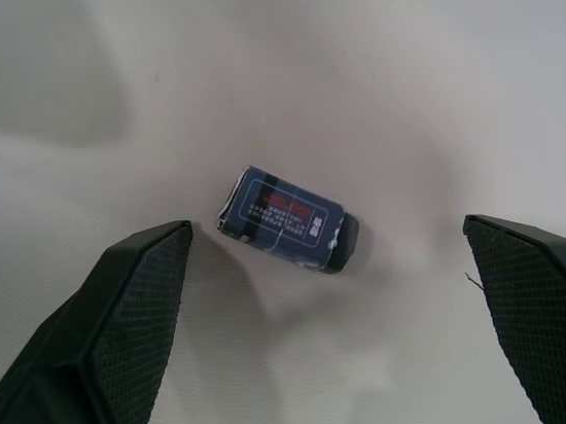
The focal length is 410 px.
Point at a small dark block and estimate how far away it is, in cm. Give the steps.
Location: (284, 218)
Edge pixels: (229, 196), (352, 250)
Span in pixels = √((352 − 229)² + (250 − 196)²) = 134 px
True span ≈ 3.5 cm
Depth = focal length × true span ÷ span in pixels = 410 × 3.5 ÷ 134 = 10.7 cm
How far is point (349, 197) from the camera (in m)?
0.12
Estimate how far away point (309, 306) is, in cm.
11.1
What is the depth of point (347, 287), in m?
0.11
